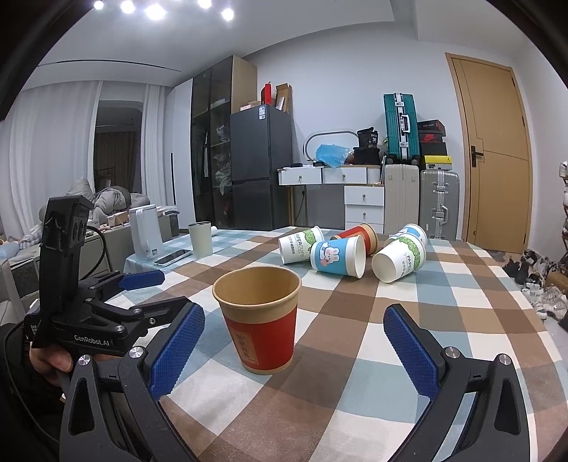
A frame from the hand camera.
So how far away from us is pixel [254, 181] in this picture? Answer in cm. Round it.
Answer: 240 centimetres.
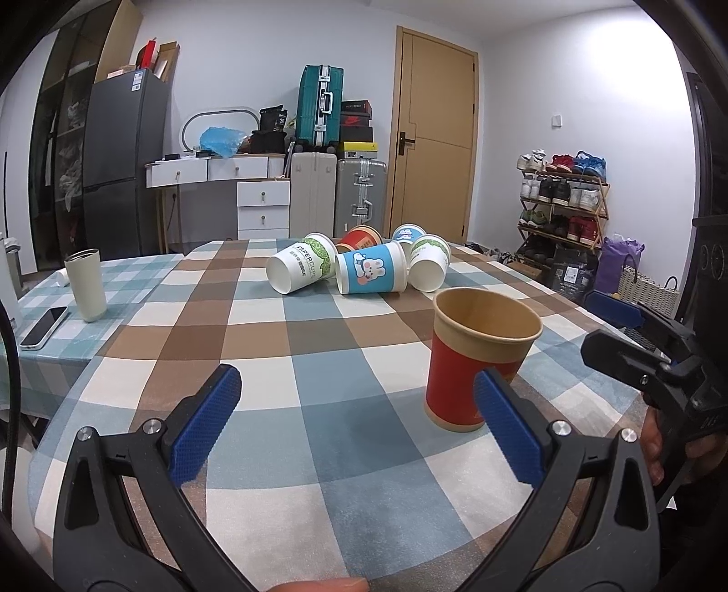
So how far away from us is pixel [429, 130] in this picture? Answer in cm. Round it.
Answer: 267 centimetres.
